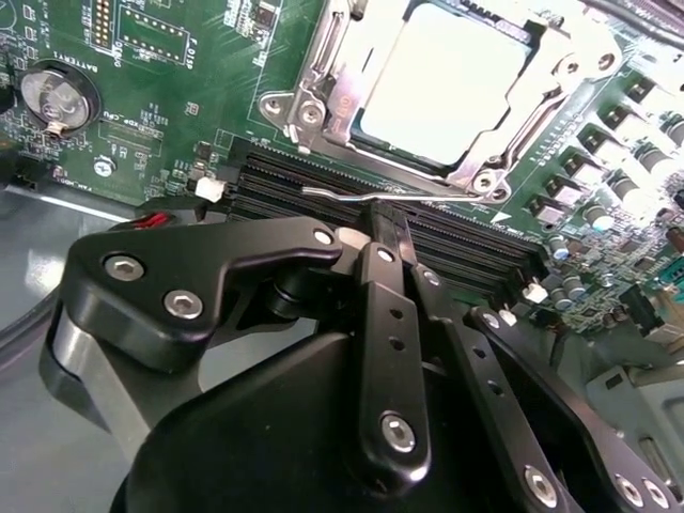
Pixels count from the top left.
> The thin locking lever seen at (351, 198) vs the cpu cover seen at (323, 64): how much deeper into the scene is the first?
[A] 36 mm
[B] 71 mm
[A]
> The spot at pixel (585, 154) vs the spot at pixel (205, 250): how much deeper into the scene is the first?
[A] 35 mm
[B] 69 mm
[B]
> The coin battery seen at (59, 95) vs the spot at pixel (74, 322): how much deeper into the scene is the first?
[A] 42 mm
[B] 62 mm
[B]
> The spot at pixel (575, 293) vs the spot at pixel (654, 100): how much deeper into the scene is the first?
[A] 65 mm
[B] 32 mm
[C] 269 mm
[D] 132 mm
[A]
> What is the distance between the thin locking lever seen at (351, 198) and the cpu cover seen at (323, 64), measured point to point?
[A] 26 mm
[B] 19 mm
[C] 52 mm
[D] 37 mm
[C]
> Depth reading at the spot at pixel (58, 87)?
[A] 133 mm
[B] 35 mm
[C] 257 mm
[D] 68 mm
[A]
